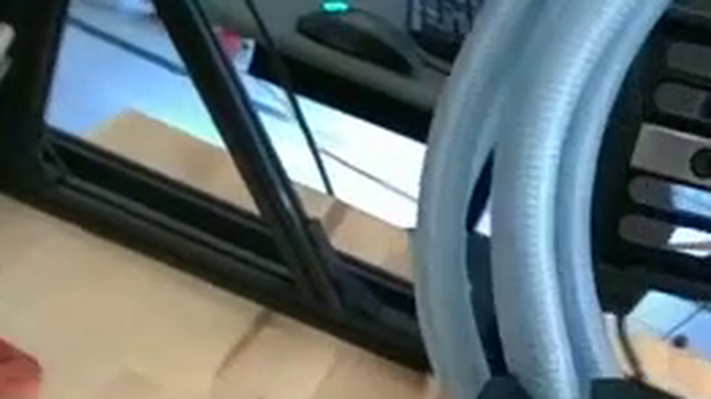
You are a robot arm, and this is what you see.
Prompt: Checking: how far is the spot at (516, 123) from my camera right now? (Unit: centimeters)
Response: 10.2 cm

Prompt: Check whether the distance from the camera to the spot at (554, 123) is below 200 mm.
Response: Yes

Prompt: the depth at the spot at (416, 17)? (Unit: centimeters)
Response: 101.3 cm

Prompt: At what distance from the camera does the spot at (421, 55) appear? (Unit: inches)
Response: 36.1 in

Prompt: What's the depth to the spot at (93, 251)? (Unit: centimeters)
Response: 57.2 cm

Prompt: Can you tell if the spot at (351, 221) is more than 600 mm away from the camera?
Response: Yes

